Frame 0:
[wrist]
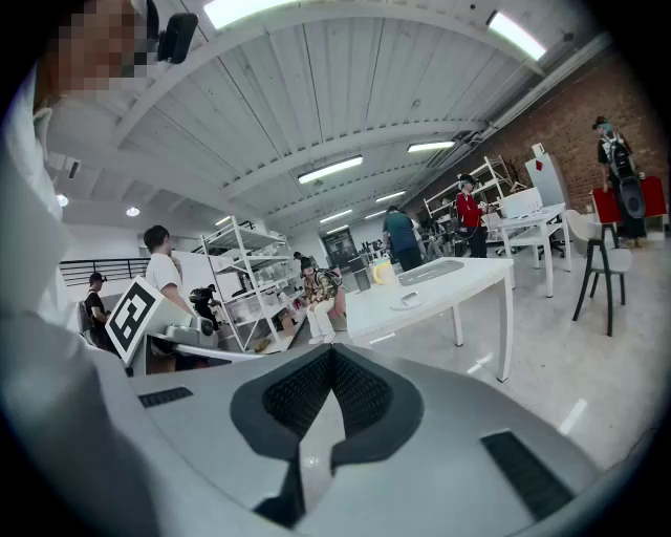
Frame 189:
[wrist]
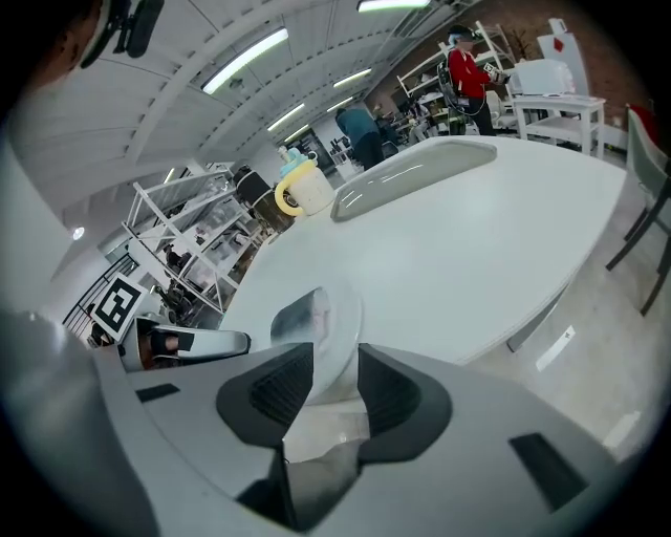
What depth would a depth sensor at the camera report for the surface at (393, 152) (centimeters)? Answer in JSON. {"result_cm": 210}
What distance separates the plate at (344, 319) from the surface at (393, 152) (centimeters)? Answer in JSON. {"result_cm": 284}
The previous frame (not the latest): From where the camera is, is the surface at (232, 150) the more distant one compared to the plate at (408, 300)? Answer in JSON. {"result": true}
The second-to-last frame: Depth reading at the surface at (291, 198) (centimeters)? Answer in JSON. {"result_cm": 396}
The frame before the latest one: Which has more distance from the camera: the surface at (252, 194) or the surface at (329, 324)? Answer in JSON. {"result": "surface at (252, 194)"}
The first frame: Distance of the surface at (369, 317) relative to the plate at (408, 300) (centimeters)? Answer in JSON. {"result_cm": 17}
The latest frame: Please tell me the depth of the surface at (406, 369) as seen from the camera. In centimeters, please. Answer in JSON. {"result_cm": 7}
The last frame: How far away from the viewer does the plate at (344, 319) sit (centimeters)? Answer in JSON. {"result_cm": 14}
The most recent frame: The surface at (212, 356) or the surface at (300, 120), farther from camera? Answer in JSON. {"result": "surface at (300, 120)"}
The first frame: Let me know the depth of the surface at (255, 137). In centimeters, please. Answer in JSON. {"result_cm": 166}
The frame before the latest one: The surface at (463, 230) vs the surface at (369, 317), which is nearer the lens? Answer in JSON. {"result": "surface at (369, 317)"}
